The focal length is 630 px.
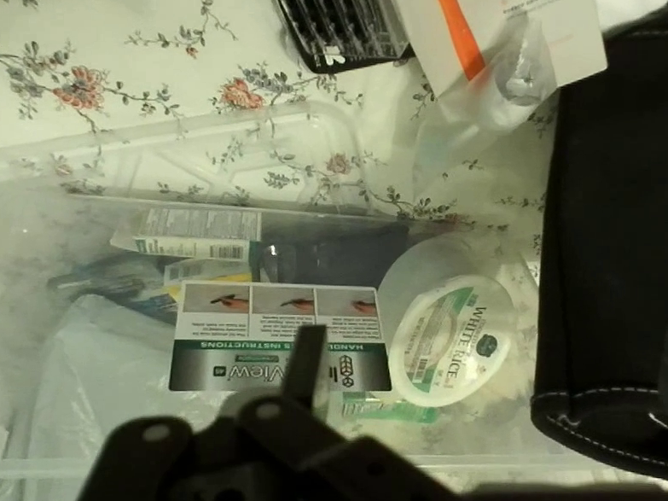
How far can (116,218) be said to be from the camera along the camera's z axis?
21.41 inches

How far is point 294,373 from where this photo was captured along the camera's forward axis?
13.2 centimetres

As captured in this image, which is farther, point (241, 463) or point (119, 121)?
point (119, 121)

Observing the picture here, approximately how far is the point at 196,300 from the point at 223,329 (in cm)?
3.3

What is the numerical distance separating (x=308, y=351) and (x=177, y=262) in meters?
0.439

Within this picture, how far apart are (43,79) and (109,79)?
4.7 cm

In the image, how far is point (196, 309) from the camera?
46.3 cm

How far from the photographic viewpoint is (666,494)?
0.300 feet

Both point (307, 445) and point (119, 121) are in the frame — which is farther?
point (119, 121)

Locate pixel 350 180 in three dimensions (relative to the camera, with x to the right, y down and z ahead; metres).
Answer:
(0.015, -0.062, 0.557)

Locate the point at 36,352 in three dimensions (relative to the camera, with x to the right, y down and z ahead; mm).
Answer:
(-263, 92, 576)

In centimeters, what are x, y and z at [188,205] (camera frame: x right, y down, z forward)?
(-12.5, -3.9, 55.9)

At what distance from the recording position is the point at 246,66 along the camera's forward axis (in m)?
0.467

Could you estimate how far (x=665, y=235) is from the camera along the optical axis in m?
0.355

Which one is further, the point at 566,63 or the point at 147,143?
the point at 147,143

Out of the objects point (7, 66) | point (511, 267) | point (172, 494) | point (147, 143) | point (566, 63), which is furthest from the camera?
point (511, 267)

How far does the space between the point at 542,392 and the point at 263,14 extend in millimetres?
304

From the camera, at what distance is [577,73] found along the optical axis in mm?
396

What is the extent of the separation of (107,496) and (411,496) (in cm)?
4.5

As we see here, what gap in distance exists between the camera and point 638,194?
0.363 meters

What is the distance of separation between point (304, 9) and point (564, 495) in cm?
38.0

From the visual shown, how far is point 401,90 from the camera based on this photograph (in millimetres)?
479

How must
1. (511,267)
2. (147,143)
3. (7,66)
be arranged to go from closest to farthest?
(7,66), (147,143), (511,267)
